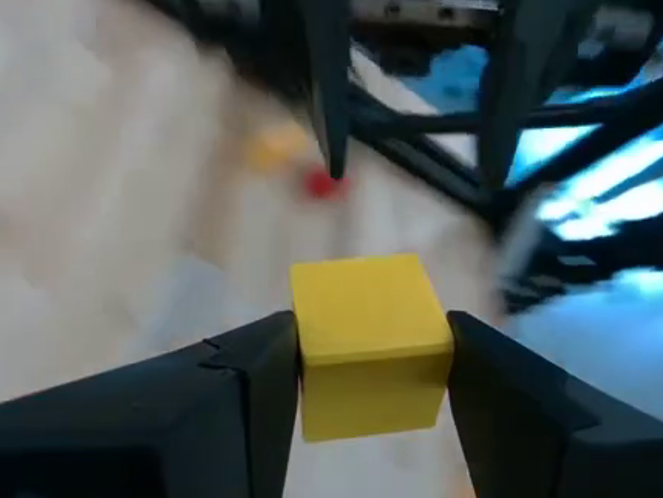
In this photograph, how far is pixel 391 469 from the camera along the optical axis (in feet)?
1.356

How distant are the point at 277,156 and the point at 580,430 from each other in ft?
1.445

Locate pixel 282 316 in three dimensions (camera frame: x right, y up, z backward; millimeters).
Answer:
(-10, -14, -104)

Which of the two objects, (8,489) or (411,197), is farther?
(411,197)

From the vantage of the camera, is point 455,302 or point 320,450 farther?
point 455,302

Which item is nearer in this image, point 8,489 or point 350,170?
point 8,489

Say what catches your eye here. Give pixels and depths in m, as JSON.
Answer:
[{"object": "yellow cube", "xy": [370, 331], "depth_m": 0.096}]

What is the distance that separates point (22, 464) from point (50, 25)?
47.1 centimetres

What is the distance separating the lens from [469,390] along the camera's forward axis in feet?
0.287

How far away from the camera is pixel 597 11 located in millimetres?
174

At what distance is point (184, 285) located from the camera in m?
0.372

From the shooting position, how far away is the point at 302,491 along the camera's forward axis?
0.354m

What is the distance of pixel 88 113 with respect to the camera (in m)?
0.390

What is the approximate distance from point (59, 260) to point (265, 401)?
301 mm

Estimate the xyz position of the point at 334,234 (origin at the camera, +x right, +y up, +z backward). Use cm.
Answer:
(0.3, 1.5, -50.9)

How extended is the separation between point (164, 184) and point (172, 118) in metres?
0.075

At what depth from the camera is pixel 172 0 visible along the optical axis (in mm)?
498

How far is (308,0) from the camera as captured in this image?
0.527 feet
